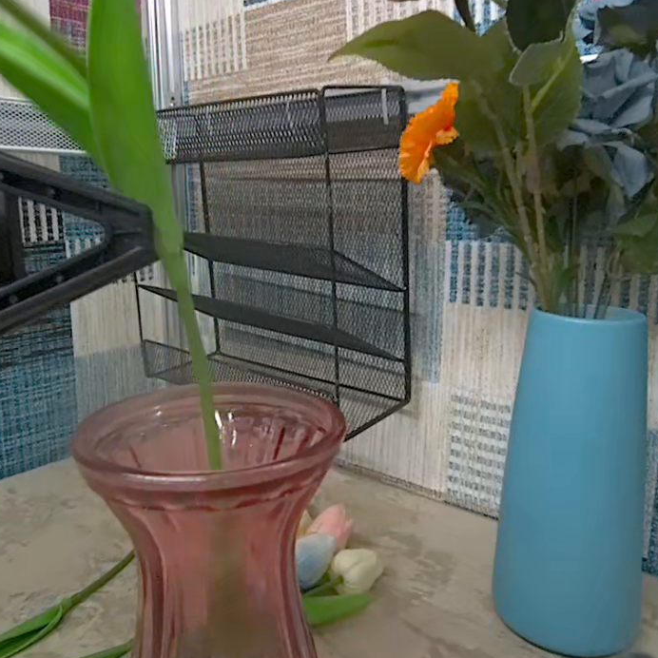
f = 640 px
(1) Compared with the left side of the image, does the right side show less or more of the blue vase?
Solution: more
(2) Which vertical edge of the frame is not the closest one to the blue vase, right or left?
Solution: left
